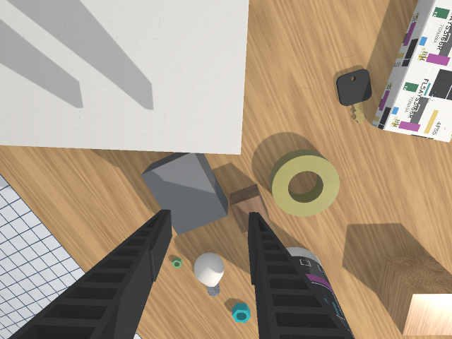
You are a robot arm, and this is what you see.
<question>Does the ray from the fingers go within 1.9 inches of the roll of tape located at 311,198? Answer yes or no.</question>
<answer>No.</answer>
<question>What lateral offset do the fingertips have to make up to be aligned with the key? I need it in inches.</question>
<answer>Right 4.6 inches.</answer>
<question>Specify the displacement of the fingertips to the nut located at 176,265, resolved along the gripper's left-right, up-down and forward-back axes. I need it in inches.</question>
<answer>Left 1.9 inches, down 4.9 inches, forward 4.4 inches.</answer>
